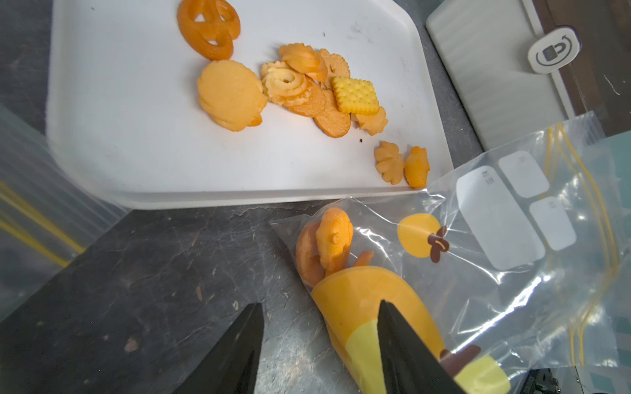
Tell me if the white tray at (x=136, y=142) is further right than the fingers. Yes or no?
No

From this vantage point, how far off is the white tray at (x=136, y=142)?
113 millimetres

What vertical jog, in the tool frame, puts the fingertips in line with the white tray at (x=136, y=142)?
Up by 58 millimetres

